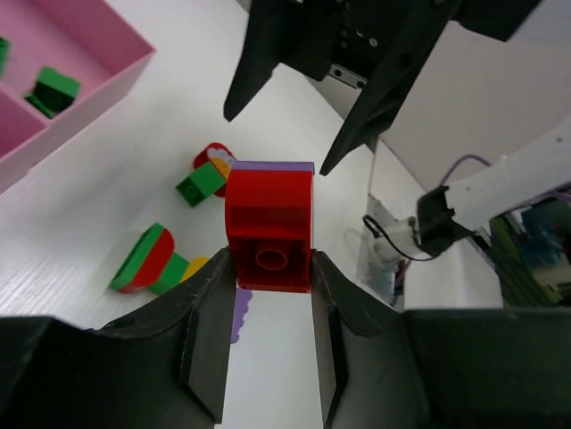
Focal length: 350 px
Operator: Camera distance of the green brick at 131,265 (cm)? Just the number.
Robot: 30.0
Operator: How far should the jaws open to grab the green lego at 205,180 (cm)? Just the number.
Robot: 3.1
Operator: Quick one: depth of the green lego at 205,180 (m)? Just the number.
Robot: 0.390
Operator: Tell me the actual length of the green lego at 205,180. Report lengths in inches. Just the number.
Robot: 1.9
